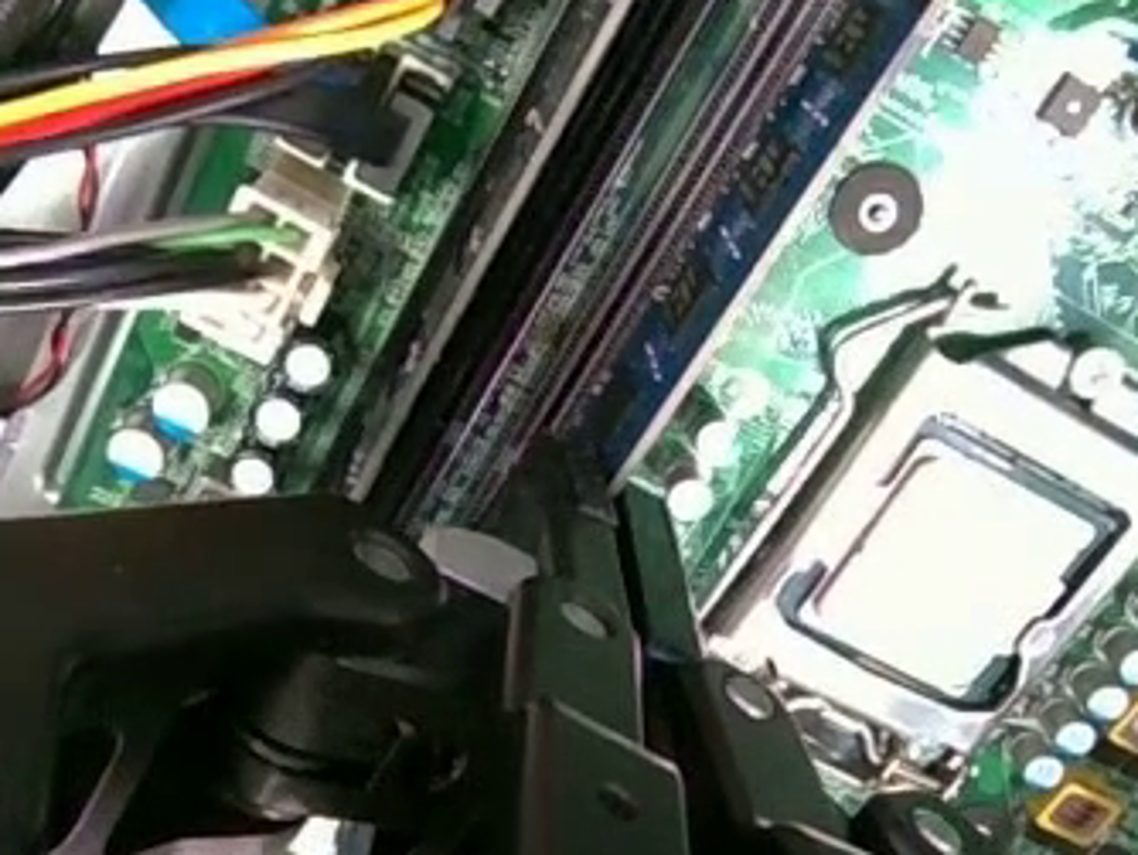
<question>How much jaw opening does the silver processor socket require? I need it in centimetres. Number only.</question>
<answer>5.6</answer>
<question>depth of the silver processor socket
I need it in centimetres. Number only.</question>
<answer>19.0</answer>
